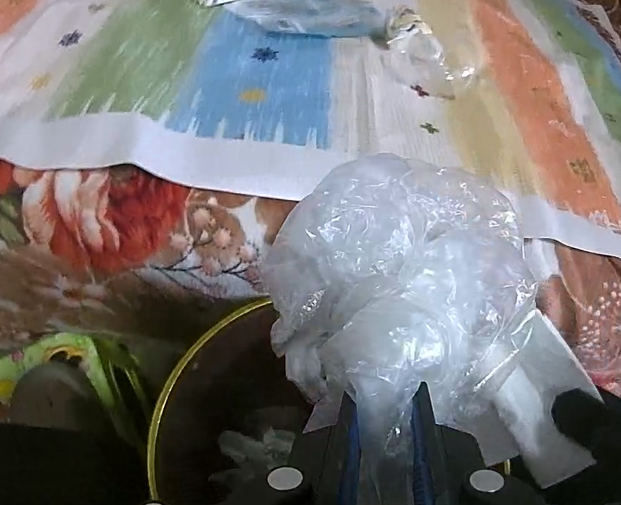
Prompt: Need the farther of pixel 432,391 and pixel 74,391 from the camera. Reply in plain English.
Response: Pixel 74,391 is more distant.

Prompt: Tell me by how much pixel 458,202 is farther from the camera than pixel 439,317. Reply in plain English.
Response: Looks like 2.0 cm.

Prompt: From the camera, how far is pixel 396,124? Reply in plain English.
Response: I'd say 33.1 cm.

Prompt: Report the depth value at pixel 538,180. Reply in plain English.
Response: Its depth is about 34.2 cm.

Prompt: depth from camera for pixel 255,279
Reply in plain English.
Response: It's 28.3 cm away.

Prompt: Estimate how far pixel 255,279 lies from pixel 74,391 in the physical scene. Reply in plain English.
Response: Estimated: 30.4 cm.

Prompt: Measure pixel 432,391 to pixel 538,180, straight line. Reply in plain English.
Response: About 29.9 cm, straight-line.

